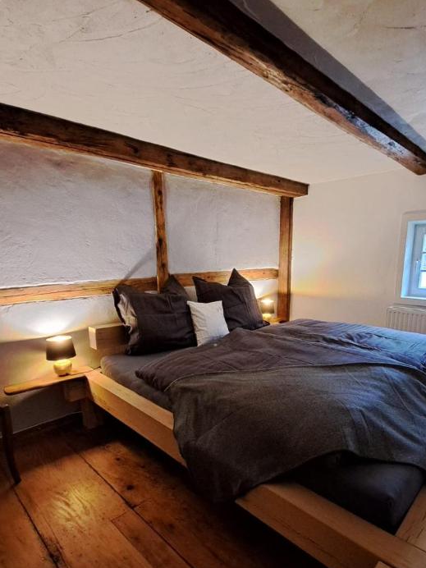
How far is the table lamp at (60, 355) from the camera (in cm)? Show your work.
Opposite edges: (60, 335), (60, 376)
Real size ≈ 27.7 cm
Apparent size = 376 − 335 = 41 px
Focal length ≈ 310 px
Distance = focal length × real size ÷ apparent size = 310 × 27.7 ÷ 41 = 209.4 cm
